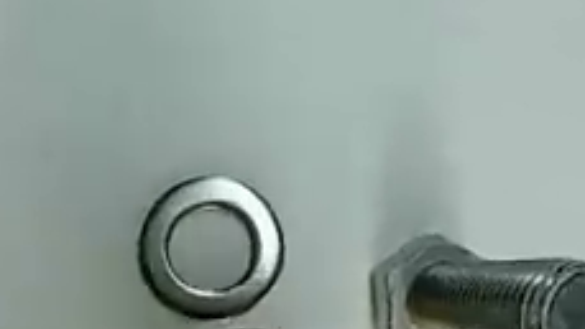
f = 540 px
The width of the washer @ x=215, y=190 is 1.5 inches.
